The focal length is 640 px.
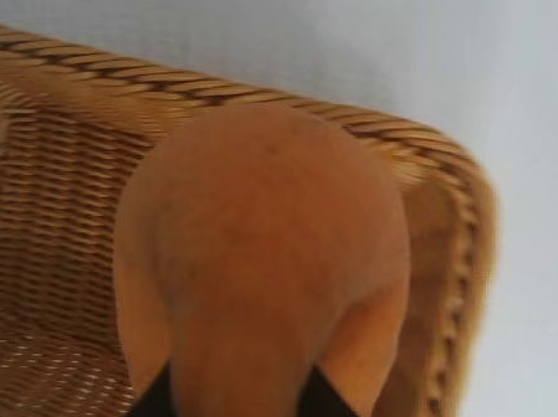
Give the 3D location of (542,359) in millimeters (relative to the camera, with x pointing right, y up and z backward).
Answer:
(124, -71, -315)

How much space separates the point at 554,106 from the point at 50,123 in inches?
10.06

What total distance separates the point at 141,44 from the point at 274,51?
2.84 inches

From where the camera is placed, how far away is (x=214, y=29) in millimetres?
332

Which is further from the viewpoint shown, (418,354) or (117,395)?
(117,395)

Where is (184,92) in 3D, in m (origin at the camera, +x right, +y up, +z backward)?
(-0.038, 0.046, -0.251)

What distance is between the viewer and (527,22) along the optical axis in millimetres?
314

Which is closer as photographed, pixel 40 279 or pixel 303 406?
pixel 303 406

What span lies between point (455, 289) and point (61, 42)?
7.23 inches

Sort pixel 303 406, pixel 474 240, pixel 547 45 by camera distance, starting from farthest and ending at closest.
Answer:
1. pixel 547 45
2. pixel 474 240
3. pixel 303 406

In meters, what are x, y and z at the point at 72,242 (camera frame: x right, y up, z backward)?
(-0.112, -0.019, -0.340)

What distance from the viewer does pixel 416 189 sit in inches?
10.26

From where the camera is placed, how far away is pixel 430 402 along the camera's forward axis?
0.238m

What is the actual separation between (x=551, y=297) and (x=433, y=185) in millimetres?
112

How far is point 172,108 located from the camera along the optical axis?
0.264 metres

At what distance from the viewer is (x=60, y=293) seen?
0.342 metres

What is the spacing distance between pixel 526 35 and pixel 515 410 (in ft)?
0.588

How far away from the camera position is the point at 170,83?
0.251 m

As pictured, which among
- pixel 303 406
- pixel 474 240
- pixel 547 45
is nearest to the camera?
pixel 303 406

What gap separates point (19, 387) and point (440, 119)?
0.800ft

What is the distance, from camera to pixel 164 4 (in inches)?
13.18

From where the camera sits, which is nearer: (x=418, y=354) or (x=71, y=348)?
(x=418, y=354)

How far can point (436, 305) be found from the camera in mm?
243
